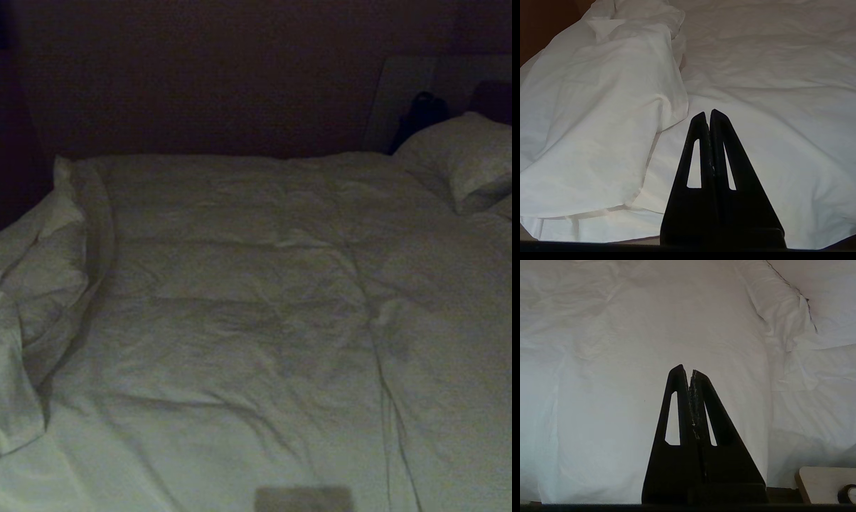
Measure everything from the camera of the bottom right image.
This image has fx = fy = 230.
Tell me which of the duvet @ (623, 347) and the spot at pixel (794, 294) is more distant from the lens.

The spot at pixel (794, 294).

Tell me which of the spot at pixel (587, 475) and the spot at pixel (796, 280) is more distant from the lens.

The spot at pixel (796, 280).

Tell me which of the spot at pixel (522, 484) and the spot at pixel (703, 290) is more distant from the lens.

The spot at pixel (703, 290).

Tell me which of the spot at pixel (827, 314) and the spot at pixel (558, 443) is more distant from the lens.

The spot at pixel (827, 314).

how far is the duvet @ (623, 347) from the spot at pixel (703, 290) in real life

Approx. 0.25 m.

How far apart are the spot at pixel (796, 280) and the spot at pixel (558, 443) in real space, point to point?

Approx. 0.68 m.

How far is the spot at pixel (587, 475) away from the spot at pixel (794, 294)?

Approx. 0.63 m.

